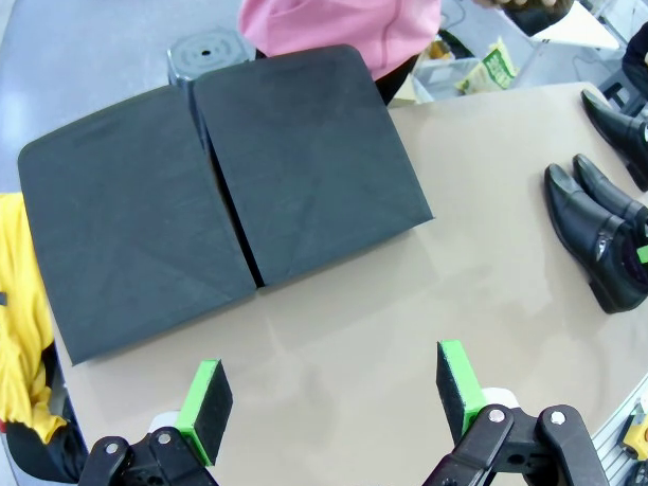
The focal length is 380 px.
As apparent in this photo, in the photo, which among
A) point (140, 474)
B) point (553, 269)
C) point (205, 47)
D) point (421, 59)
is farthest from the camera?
point (421, 59)

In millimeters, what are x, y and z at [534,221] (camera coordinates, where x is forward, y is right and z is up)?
(546, 332, 35)

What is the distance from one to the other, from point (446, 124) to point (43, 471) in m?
1.18

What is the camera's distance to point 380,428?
0.40m

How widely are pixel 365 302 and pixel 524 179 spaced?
356 mm

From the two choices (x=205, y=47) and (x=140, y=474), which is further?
(x=205, y=47)

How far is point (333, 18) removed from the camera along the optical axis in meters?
0.53

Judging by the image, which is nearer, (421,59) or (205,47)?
(205,47)

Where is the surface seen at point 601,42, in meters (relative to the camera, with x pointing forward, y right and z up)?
(0.915, 0.925, 0.677)

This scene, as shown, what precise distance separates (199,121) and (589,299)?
61.7cm

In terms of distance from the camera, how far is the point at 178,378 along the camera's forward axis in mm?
390

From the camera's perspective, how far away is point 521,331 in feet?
1.55

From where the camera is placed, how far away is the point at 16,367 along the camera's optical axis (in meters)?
0.60

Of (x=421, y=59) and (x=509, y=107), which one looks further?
(x=421, y=59)

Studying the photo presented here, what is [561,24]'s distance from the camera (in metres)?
0.88

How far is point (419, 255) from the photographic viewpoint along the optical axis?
0.49 m

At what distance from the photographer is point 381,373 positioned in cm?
42.7

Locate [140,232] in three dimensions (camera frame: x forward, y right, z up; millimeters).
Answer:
(362, -187, 12)

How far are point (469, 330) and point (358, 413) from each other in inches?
7.02

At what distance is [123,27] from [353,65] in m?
2.11

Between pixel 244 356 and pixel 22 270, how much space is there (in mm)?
533

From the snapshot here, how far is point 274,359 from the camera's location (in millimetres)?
416

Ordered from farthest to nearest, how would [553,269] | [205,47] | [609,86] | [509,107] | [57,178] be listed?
[609,86] → [205,47] → [509,107] → [553,269] → [57,178]
